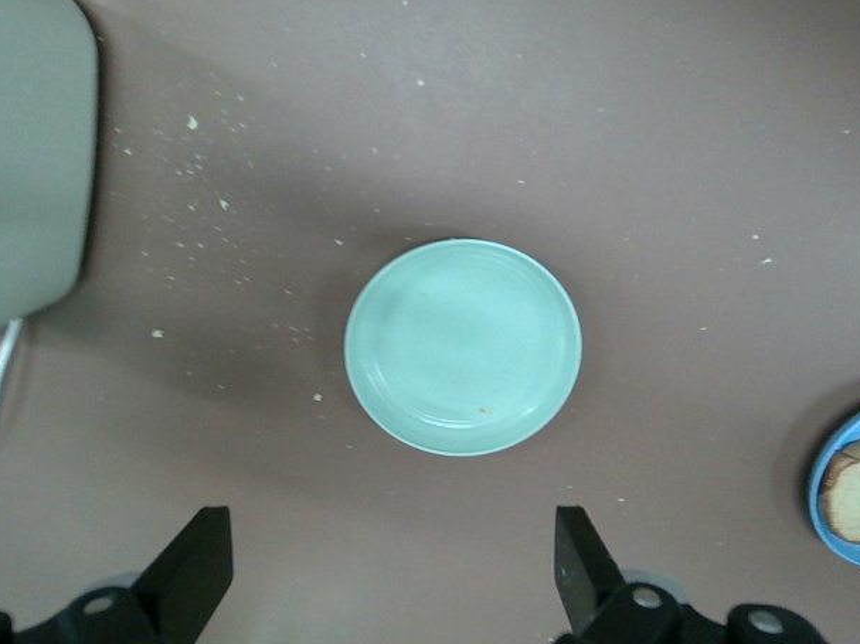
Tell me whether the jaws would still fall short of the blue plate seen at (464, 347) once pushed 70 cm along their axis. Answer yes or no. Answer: No.
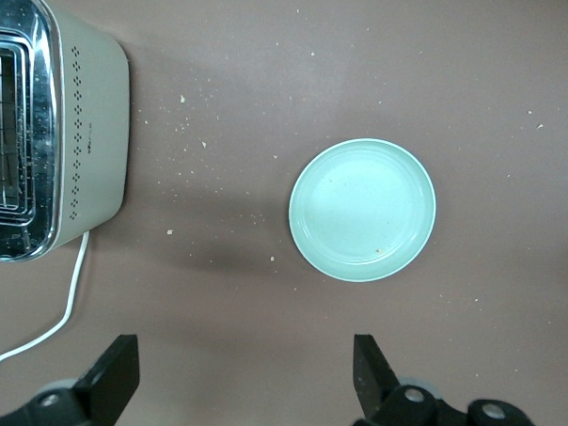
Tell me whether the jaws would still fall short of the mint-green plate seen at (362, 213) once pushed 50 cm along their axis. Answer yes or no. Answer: No.
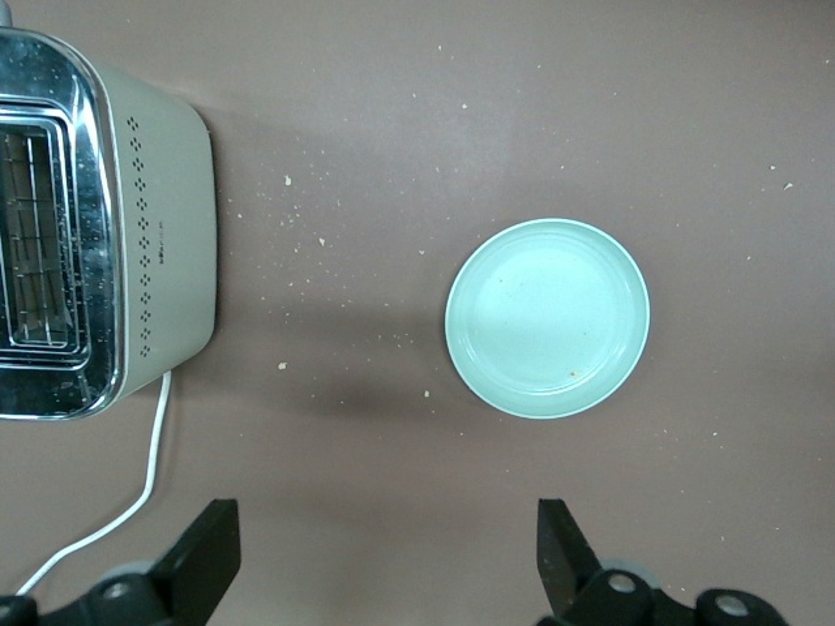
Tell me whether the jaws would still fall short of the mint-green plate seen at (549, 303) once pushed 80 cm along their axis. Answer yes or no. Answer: No.
